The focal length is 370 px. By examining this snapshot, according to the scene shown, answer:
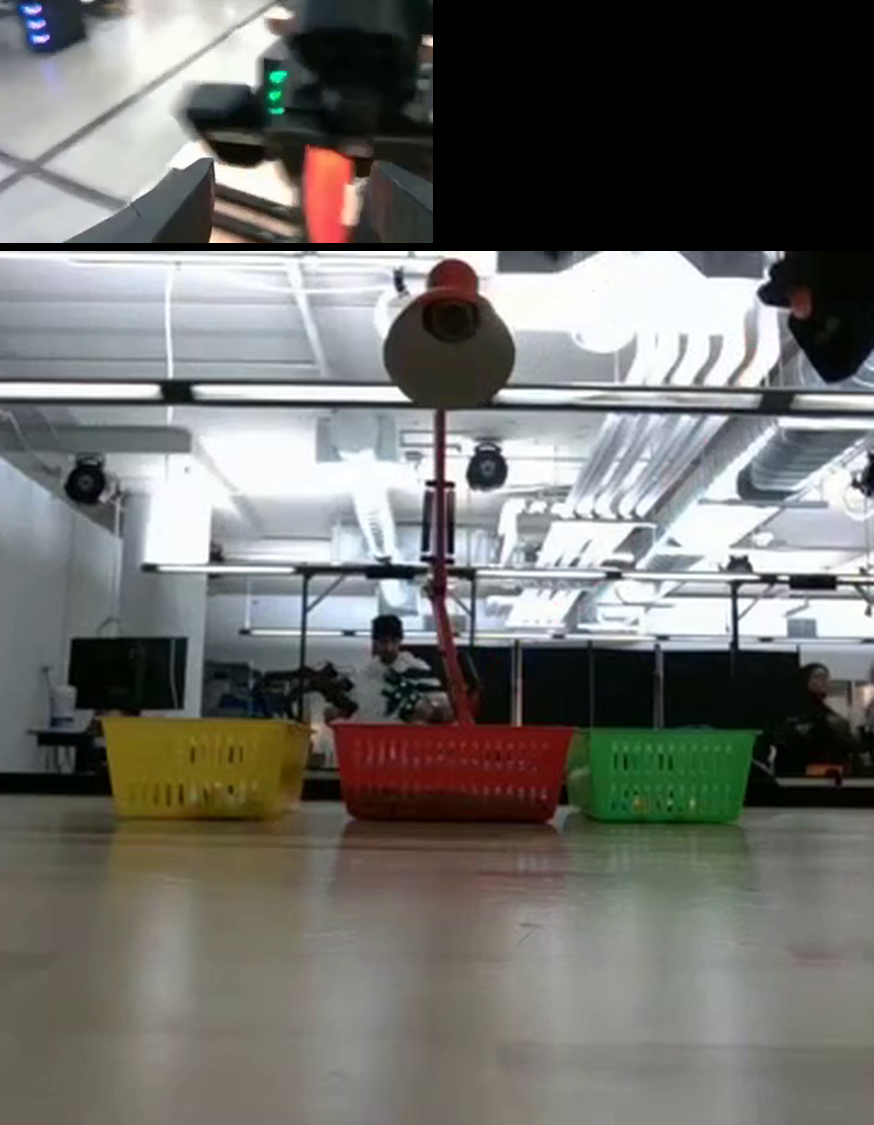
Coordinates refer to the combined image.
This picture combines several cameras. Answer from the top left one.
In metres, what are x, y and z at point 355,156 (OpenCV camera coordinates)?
(0.064, 0.016, 0.163)

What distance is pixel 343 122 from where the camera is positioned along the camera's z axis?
16.3 cm

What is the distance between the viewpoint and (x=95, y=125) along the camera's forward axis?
2.379 meters

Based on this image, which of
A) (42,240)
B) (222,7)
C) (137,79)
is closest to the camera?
(42,240)

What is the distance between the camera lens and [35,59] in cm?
319.8

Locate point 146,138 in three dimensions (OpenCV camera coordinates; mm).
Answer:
(-400, 100, 2259)

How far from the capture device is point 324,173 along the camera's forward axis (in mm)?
157

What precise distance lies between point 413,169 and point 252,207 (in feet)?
1.433

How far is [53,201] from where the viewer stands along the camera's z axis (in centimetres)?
185.4

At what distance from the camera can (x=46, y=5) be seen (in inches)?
122.38

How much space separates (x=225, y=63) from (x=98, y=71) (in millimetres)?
986

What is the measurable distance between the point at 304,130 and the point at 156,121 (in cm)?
226.5

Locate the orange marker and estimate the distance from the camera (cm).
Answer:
(327, 214), 14.9 cm

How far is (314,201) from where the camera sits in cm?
15.2

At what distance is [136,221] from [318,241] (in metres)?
0.099

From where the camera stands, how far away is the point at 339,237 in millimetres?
144

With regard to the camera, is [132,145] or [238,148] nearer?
[238,148]
